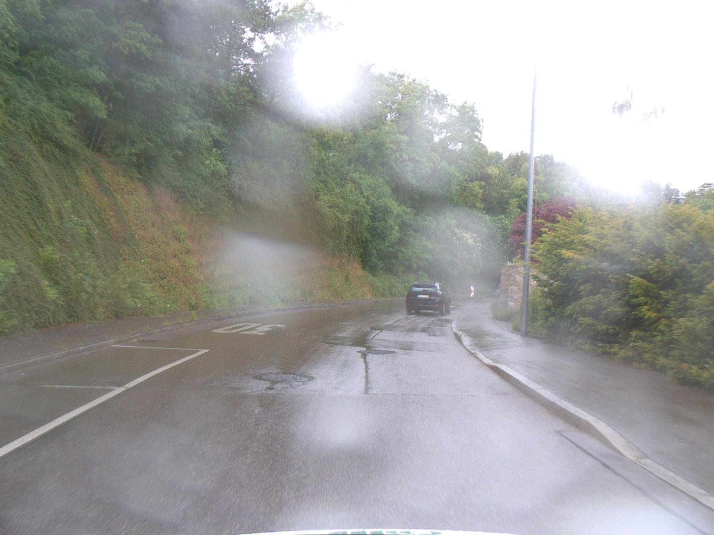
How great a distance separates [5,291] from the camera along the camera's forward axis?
12.8m

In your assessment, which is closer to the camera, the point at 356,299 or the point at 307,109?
the point at 307,109

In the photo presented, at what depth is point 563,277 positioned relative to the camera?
46.1 feet

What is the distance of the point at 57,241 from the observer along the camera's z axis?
16.1m

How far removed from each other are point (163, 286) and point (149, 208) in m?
3.14

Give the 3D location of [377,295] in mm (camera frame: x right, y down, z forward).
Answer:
(1458, 1928, 51931)

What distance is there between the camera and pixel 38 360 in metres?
10.6

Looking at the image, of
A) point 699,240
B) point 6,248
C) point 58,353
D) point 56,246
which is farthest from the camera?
point 56,246

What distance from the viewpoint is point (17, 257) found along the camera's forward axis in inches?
544

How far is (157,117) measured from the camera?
1028 inches

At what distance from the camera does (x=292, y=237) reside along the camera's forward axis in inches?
1520

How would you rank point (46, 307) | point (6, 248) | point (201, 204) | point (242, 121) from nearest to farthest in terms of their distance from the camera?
point (6, 248)
point (46, 307)
point (201, 204)
point (242, 121)

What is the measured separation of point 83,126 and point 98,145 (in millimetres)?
801

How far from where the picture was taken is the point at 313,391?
9.01 metres

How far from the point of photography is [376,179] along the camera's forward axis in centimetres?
5455

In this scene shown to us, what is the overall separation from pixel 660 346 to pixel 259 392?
228 inches

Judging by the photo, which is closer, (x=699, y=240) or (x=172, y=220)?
(x=699, y=240)

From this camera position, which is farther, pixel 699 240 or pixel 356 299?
pixel 356 299

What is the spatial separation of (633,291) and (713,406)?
337 cm

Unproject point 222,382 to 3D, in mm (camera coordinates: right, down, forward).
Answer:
(-1774, 1450, 9478)

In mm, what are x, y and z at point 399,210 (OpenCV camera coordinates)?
(3195, -4093, 53896)

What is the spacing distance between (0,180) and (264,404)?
10.1 m

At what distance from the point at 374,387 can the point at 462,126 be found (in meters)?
66.8
